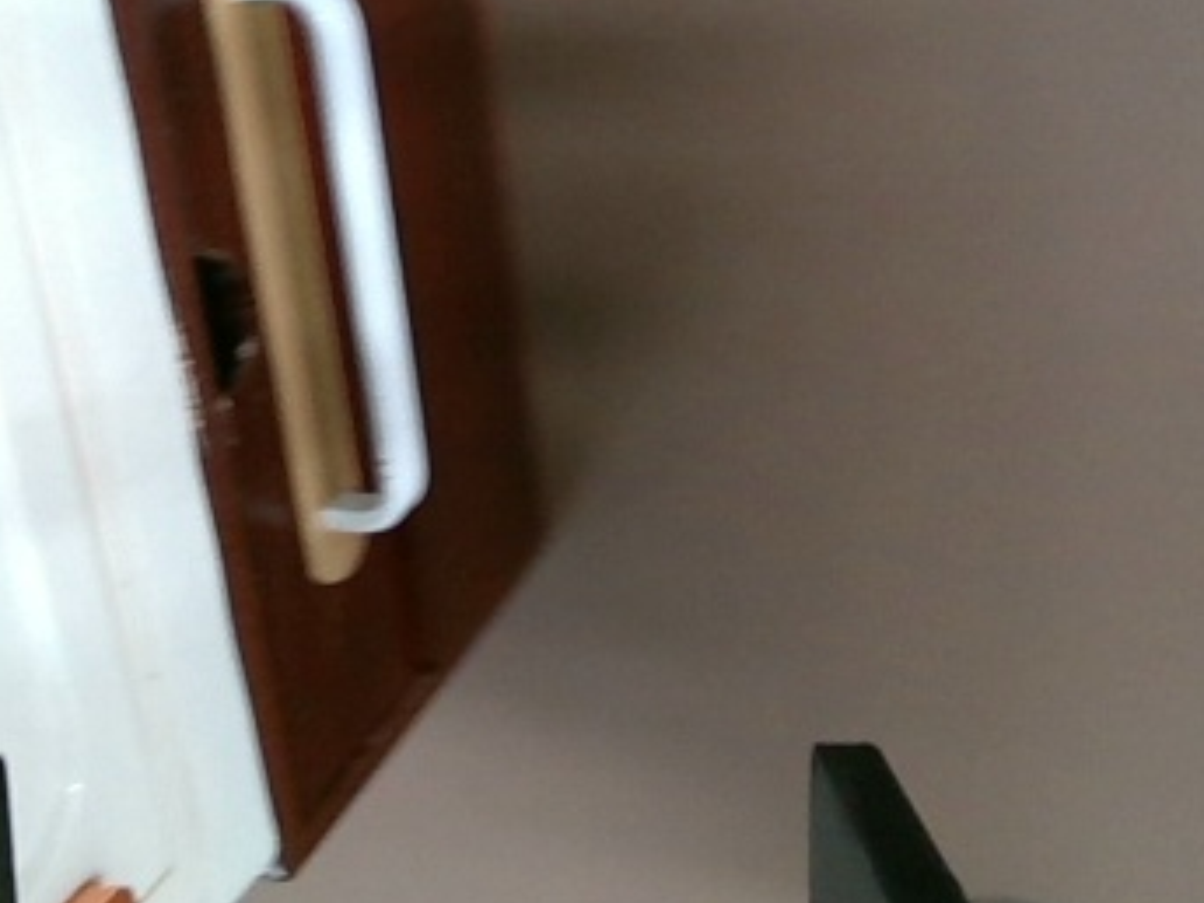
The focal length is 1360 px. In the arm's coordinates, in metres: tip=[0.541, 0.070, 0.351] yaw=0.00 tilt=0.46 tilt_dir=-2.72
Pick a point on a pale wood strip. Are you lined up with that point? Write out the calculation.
Pale wood strip: at (278, 236)
Spot straight below the gripper: (887, 95)
Error right in the image ≈ -0.147 m
Error up in the image ≈ -0.020 m
Image right, in the arm's axes = (cos(yaw), sin(yaw)) = (cos(0.00), sin(0.00)) = (1.000, 0.000)
Image up, in the arm's axes = (-sin(yaw), cos(yaw)) = (0.000, 1.000)
Move = error right * image right + error up * image up = -0.147 * (1.000, 0.000) + (-0.020) * (0.000, 1.000) = (-0.147, -0.020) m
Target = tip + move = (0.541, 0.070) + (-0.147, -0.020) = (0.394, 0.050) m
Distance to move = sqrt((-0.147)^2 + (-0.020)^2) = 0.148 m
Lined up (within 0.02 m)? 0.148 >= 0.02, so no
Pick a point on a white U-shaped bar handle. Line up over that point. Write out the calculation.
White U-shaped bar handle: at (372, 257)
Spot straight below the gripper: (887, 95)
Error right in the image ≈ -0.120 m
Error up in the image ≈ -0.026 m
Image right, in the arm's axes = (cos(yaw), sin(yaw)) = (cos(0.00), sin(0.00)) = (1.000, 0.000)
Image up, in the arm's axes = (-sin(yaw), cos(yaw)) = (0.000, 1.000)
Move = error right * image right + error up * image up = -0.120 * (1.000, 0.000) + (-0.026) * (0.000, 1.000) = (-0.120, -0.026) m
Target = tip + move = (0.541, 0.070) + (-0.120, -0.026) = (0.421, 0.044) m
Distance to move = sqrt((-0.120)^2 + (-0.026)^2) = 0.123 m
Lined up before the move (within 0.02 m)? 0.123 >= 0.02, so no
